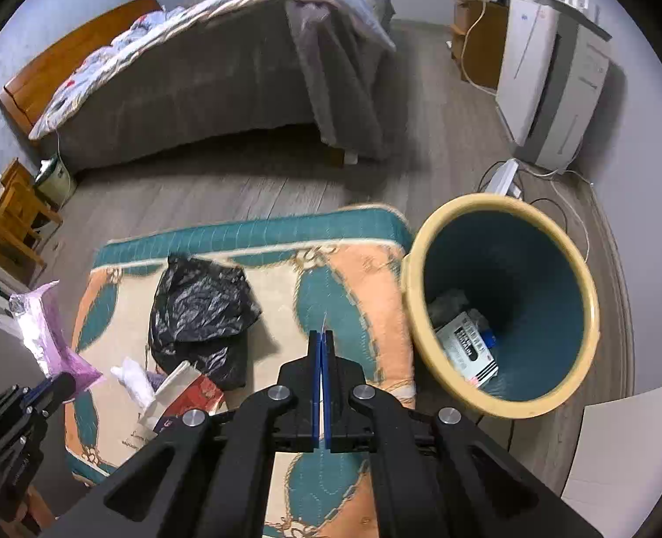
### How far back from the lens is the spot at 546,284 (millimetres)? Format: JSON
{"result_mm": 292}

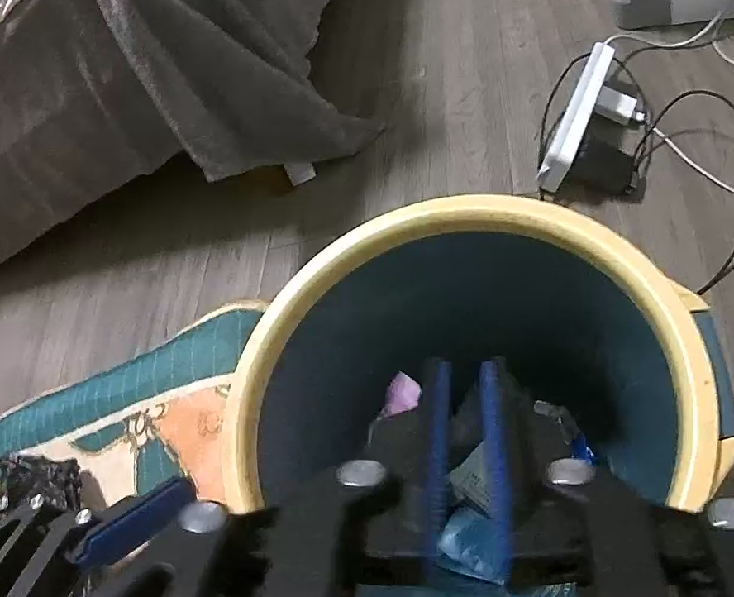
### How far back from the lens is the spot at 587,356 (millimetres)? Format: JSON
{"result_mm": 332}

